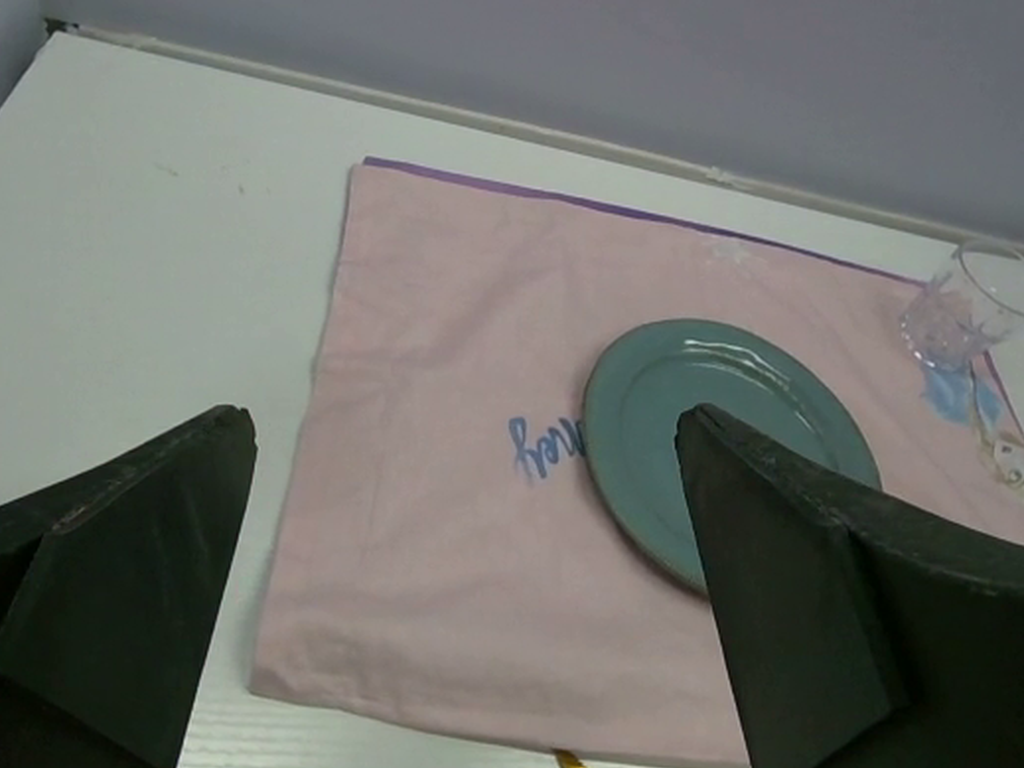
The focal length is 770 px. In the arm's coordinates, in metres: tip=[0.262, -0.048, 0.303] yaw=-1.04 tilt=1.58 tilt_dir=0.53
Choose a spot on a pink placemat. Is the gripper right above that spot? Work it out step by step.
Pink placemat: at (458, 591)
Where the gripper would land: (336, 747)
Error right in the picture ≈ 0.057 m
Error up in the picture ≈ 0.080 m
Picture right, in the arm's axes = (cos(yaw), sin(yaw)) = (cos(-1.04), sin(-1.04)) = (0.506, -0.862)
Picture up, in the arm's axes = (-sin(yaw), cos(yaw)) = (0.862, 0.506)
Move = error right · picture right + error up · picture up = 0.057 · (0.506, -0.862) + 0.080 · (0.862, 0.506) = (0.098, -0.009) m
New position = tip + move = (0.262, -0.048) + (0.098, -0.009) = (0.360, -0.057) m
Length of the move = √(0.098² + (-0.009)²) = 0.098 m
Lined up (within 0.02 m)? 0.098 ≥ 0.02, so no
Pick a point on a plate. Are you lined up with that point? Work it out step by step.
Plate: at (669, 368)
Where the gripper would land: (336, 747)
Error right in the picture ≈ 0.208 m
Error up in the picture ≈ 0.256 m
Picture right, in the arm's axes = (cos(yaw), sin(yaw)) = (cos(-1.04), sin(-1.04)) = (0.506, -0.862)
Picture up, in the arm's axes = (-sin(yaw), cos(yaw)) = (0.862, 0.506)
Move = error right · picture right + error up · picture up = 0.208 · (0.506, -0.862) + 0.256 · (0.862, 0.506) = (0.326, -0.050) m
New position = tip + move = (0.262, -0.048) + (0.326, -0.050) = (0.588, -0.098) m
Length of the move = √(0.326² + (-0.050)²) = 0.330 m
Lined up (within 0.02 m)? 0.330 ≥ 0.02, so no
